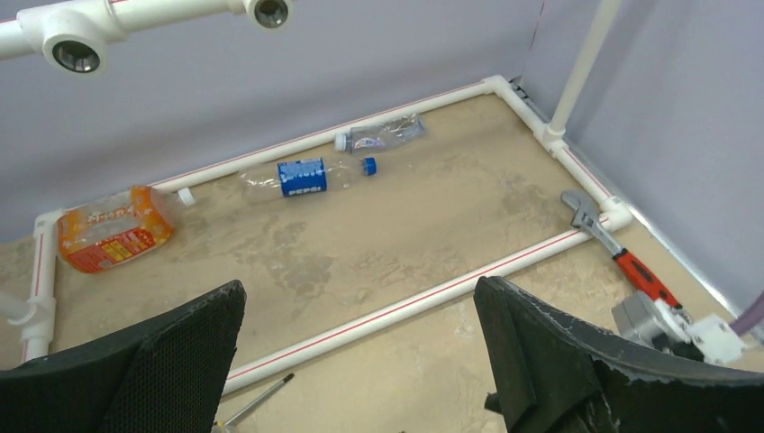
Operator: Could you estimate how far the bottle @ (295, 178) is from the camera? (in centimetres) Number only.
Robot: 64.9
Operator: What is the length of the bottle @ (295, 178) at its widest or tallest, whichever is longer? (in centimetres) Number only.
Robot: 24.5
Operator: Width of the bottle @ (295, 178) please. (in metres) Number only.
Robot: 0.057
